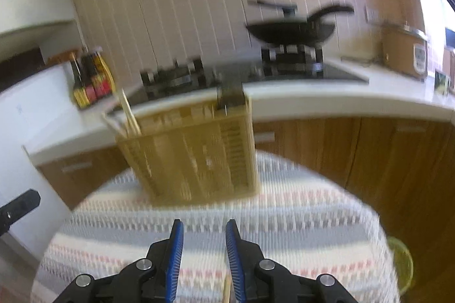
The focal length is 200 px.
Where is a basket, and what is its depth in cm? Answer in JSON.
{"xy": [192, 154], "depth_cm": 25.4}
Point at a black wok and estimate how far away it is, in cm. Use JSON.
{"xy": [292, 30], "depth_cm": 39.4}
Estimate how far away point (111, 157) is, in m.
0.491
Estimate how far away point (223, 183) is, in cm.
28.6
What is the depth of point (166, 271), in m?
0.078
